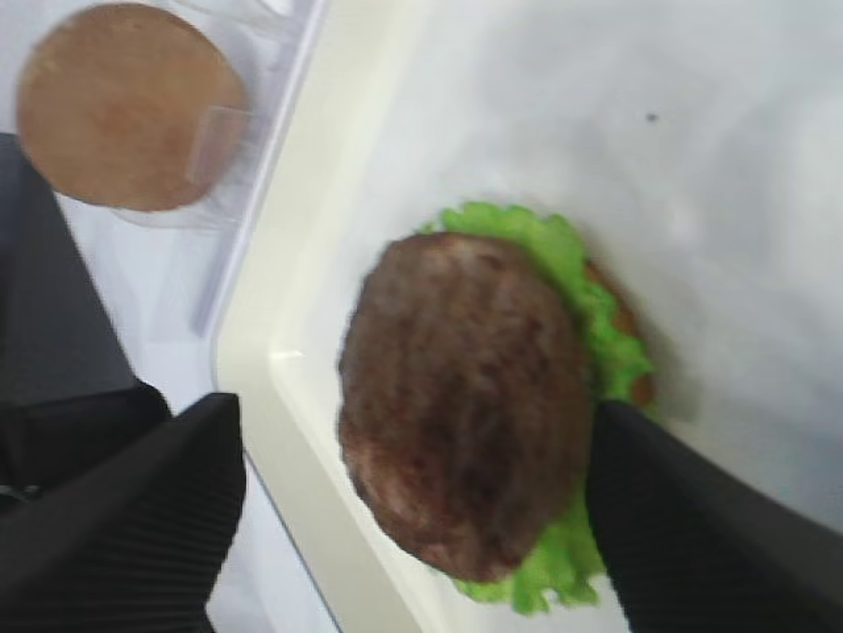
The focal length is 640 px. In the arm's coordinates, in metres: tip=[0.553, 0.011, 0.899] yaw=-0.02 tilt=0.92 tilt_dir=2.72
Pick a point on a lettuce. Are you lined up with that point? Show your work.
Lettuce: at (557, 570)
Where the gripper would land if lowered straight down: (567, 397)
Offset right in the picture ≈ -0.010 m
Offset up in the picture ≈ -0.048 m
Picture right, in the arm's axes = (cos(yaw), sin(yaw)) = (cos(-0.02), sin(-0.02)) = (1.000, -0.020)
Picture up, in the arm's axes = (-sin(yaw), cos(yaw)) = (0.020, 1.000)
Move = offset right × picture right + offset up × picture up = -0.010 × (1.000, -0.020) + (-0.048) × (0.020, 1.000) = (-0.011, -0.048) m
Goal = tip + move = (0.553, 0.011) + (-0.011, -0.048) = (0.542, -0.037) m
Distance to move = √((-0.011)² + (-0.048)²) = 0.049 m
Lined up (within 0.02 m)? 0.049 ≥ 0.02, so no
